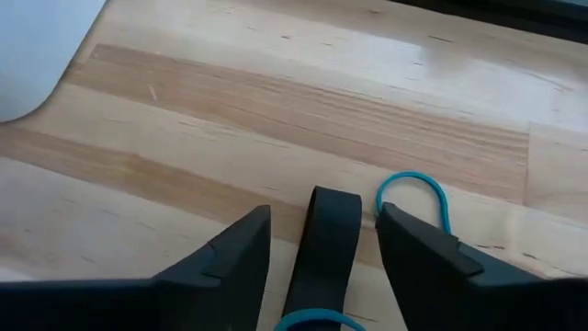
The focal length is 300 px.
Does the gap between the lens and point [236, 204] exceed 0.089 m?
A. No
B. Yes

B

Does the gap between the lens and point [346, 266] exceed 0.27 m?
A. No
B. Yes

A

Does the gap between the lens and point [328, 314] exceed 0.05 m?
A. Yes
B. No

A

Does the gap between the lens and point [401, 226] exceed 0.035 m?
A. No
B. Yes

B

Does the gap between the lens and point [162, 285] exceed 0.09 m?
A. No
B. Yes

A

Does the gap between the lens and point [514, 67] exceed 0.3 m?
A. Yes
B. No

B

